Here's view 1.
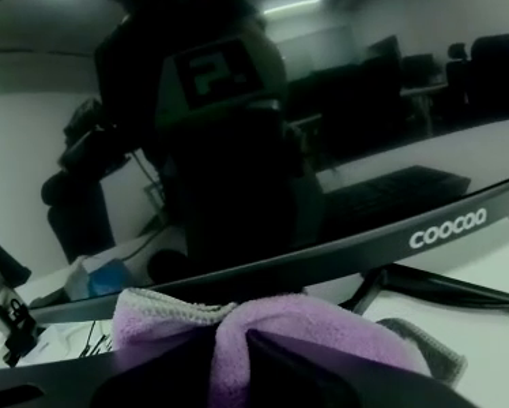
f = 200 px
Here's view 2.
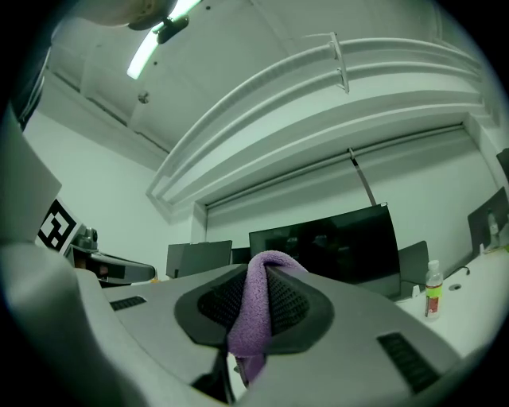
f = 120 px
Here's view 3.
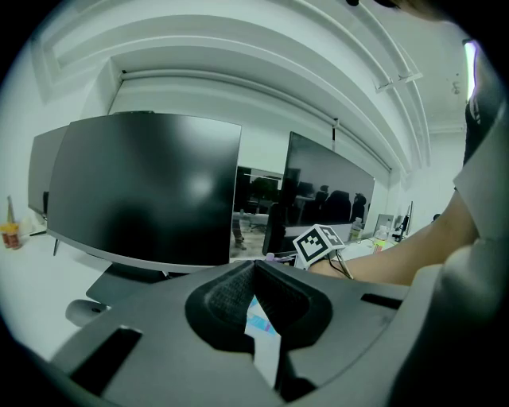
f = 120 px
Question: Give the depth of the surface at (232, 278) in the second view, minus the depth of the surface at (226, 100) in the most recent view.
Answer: -536 millimetres

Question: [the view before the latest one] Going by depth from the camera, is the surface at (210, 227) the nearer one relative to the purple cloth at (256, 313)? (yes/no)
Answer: no

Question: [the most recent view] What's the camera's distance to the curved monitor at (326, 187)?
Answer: 371 millimetres

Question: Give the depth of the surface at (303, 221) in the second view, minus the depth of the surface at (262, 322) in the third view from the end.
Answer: 824 millimetres

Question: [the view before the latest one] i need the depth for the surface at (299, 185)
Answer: 1034 millimetres

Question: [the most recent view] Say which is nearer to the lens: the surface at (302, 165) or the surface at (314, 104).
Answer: the surface at (302, 165)

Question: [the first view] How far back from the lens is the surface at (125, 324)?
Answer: 76 millimetres

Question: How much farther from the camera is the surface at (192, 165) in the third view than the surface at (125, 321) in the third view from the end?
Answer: 140 millimetres

